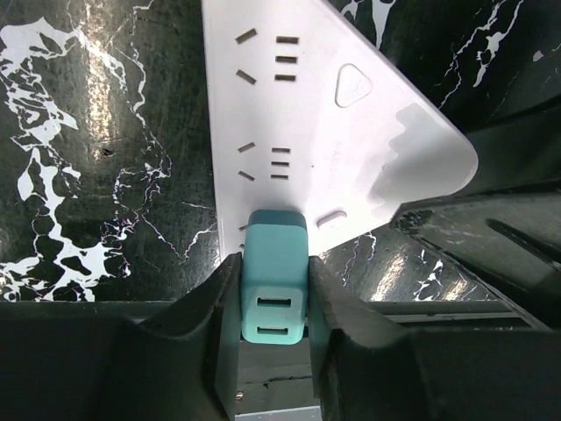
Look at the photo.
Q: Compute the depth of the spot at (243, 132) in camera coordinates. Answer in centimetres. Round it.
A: Approx. 14 cm
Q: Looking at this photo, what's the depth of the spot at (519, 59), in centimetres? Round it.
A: Approx. 18 cm
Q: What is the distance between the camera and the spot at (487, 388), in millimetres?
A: Approx. 43 mm
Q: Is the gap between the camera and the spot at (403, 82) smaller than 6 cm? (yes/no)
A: No
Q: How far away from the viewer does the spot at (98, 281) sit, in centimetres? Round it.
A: Approx. 21 cm
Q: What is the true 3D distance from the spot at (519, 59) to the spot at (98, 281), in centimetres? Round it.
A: Approx. 27 cm
